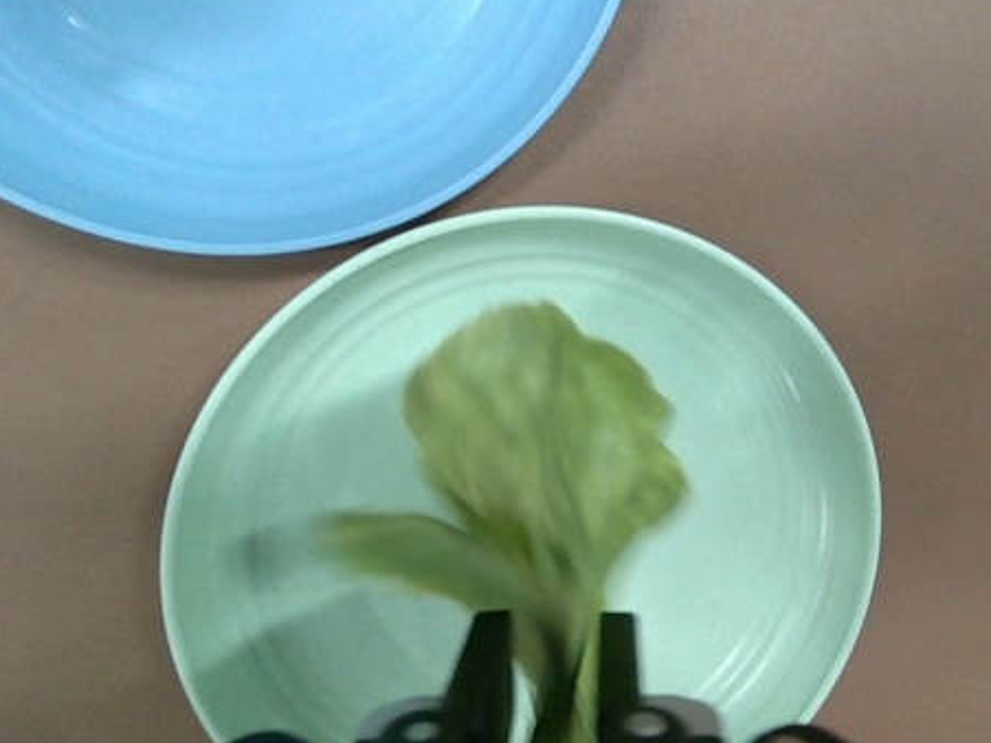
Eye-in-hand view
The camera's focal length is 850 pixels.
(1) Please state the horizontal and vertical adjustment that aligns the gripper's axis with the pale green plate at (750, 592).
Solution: 2.1 inches to the right / 1.0 inches down
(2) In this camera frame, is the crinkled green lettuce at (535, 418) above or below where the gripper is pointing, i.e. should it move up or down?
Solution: Up
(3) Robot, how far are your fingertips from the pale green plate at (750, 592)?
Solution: About 4.3 inches
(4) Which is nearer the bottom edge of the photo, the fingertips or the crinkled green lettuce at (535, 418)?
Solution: The fingertips
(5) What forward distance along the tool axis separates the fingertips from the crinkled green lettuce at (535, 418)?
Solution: About 0.4 inches
